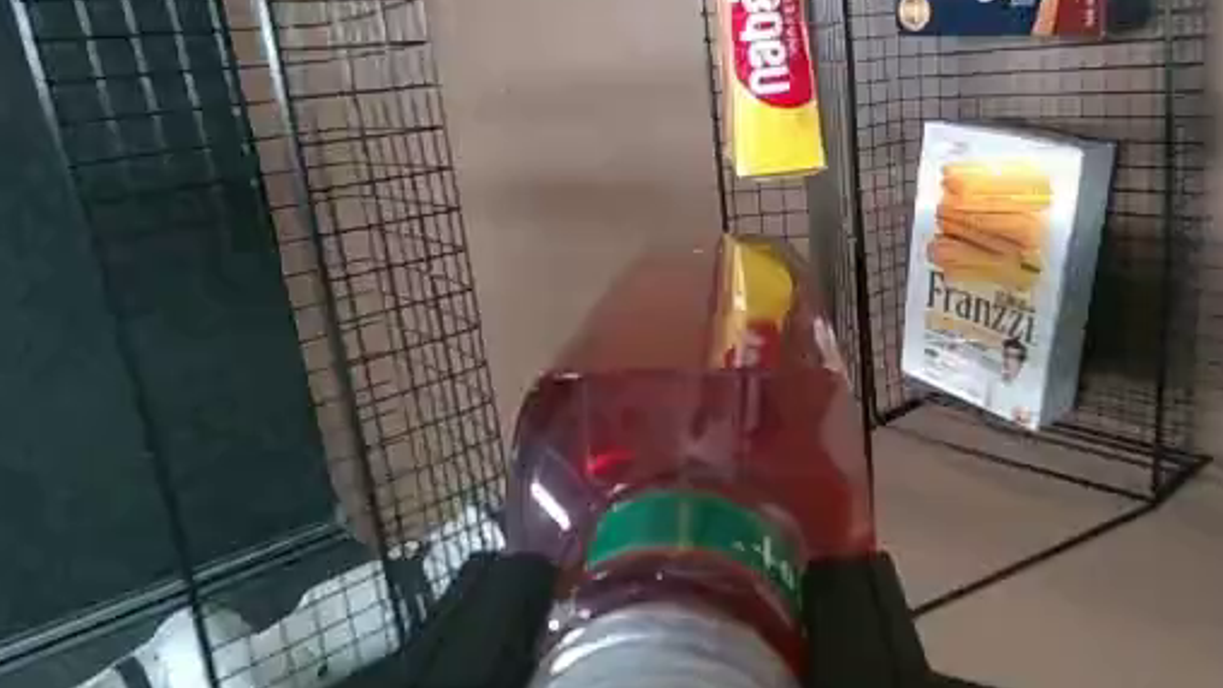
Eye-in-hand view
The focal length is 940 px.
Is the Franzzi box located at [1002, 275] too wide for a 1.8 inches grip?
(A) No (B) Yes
B

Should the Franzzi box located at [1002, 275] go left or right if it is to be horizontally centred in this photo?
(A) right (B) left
B

